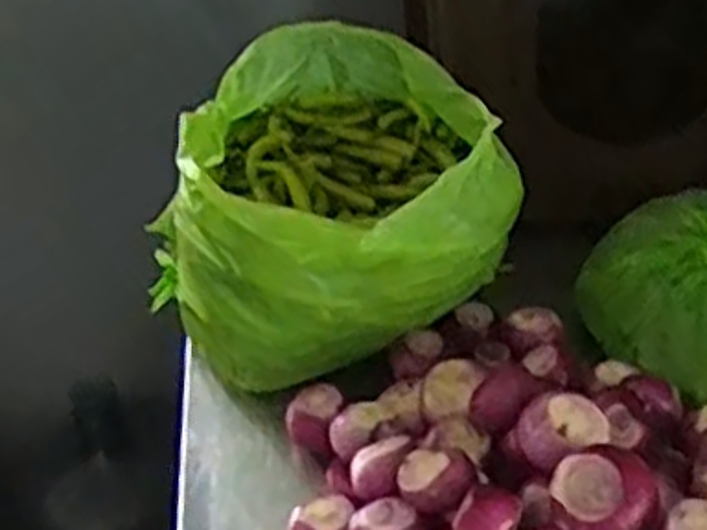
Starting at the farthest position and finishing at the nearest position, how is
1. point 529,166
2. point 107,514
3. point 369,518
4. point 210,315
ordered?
point 107,514, point 529,166, point 210,315, point 369,518

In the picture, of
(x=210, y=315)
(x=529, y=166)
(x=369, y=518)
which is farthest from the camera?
(x=529, y=166)

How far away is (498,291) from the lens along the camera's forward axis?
1049 mm

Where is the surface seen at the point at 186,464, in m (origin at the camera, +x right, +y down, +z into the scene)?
(-0.119, 0.144, 0.823)

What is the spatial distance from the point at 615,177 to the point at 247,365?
1.365 feet

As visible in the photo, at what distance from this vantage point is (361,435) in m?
0.767

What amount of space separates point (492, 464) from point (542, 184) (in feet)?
1.094

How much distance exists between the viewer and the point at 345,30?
882 millimetres

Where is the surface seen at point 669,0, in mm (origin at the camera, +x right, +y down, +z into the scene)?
(285, -239, 1011)

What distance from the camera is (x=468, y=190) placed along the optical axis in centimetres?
76.6

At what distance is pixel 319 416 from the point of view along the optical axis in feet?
2.671

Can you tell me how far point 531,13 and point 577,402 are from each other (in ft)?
1.151

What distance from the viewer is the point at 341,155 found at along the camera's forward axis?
900 millimetres

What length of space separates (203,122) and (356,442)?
0.256 m

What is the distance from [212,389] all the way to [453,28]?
0.340 meters

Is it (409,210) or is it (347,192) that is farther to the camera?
(347,192)

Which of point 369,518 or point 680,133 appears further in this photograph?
point 680,133

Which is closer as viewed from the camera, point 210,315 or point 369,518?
point 369,518

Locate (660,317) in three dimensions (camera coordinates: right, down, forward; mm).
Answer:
(226, 39, 826)

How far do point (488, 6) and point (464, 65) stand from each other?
0.173 ft

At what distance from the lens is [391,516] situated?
704 millimetres

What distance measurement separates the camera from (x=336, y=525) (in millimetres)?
736

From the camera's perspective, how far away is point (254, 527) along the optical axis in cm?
77.4
